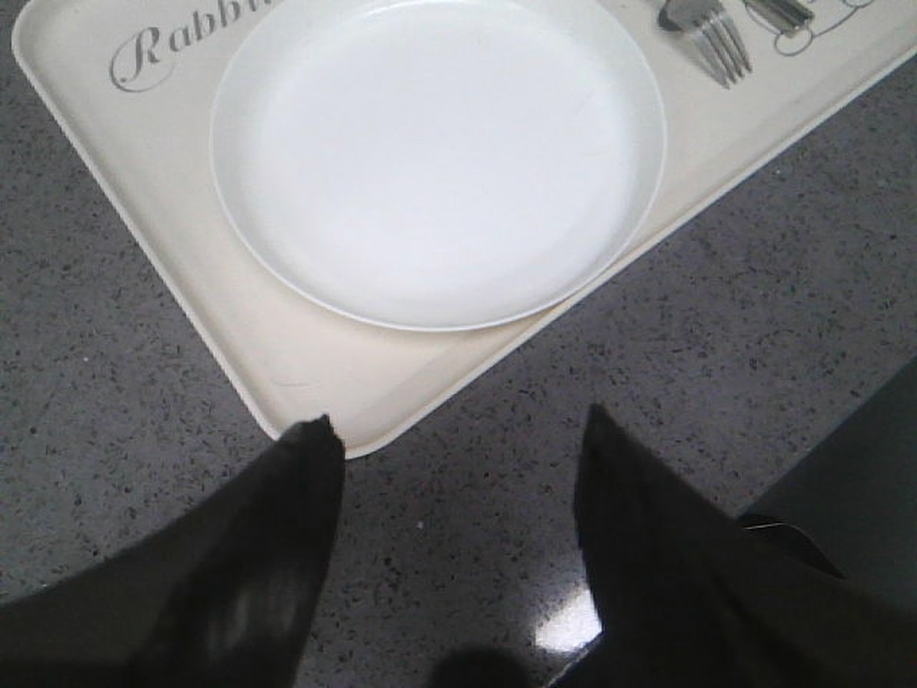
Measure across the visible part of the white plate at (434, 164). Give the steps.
Physical span ≈ 18.3 cm
Edge pixels: (214, 165), (661, 165)
Span in pixels = 661 − 214 = 447 px
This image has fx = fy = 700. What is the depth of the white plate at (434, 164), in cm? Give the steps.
Distance from the camera = focal length × physical span ÷ span in pixels = 700 × 18.3 ÷ 447 = 28.7 cm
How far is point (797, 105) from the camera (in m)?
0.318
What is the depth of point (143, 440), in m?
0.263
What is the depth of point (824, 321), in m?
0.282
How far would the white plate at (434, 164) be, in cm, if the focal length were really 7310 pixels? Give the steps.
Distance from the camera = focal length × physical span ÷ span in pixels = 7310 × 18.3 ÷ 447 = 299.3 cm
